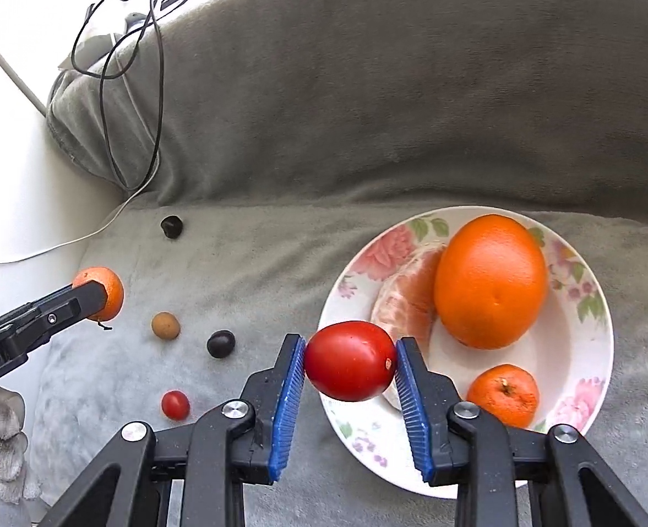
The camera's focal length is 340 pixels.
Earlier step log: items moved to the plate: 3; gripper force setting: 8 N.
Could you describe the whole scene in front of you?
My gripper is holding a shiny red tomato in front of a floral plate with orange citrus fruit and a peeled piece on it. Small dark, brown and red round items lie on the grey cloth to the left, where another black gripper holds a small orange fruit. Some cables hang at the upper left.
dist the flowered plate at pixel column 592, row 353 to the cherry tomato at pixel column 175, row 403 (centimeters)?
29.5 centimeters.
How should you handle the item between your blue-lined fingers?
Gently, without squeezing it hard.
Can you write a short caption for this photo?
A robot gripper holds produce above a grey cloth beside a floral plate.
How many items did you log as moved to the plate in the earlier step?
3 items
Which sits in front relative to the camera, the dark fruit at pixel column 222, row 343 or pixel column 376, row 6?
Pixel column 376, row 6.
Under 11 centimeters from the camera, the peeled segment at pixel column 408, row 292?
No.
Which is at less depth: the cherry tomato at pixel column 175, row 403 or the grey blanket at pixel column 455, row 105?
The grey blanket.
